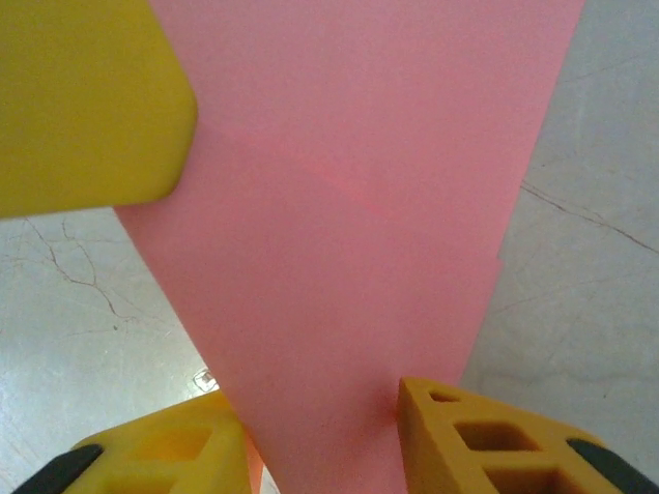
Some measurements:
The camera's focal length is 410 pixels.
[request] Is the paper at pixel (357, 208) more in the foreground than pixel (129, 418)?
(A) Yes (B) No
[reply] A
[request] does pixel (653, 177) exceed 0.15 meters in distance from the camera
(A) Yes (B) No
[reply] B
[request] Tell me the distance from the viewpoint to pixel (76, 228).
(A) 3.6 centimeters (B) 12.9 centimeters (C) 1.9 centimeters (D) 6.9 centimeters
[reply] B
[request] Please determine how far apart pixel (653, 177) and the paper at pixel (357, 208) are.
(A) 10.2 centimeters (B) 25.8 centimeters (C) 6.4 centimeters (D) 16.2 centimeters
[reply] C
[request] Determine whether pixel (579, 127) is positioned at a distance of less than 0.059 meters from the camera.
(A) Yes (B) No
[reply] B
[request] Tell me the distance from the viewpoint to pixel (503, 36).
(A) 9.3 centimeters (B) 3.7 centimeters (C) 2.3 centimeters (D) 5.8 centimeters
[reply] A
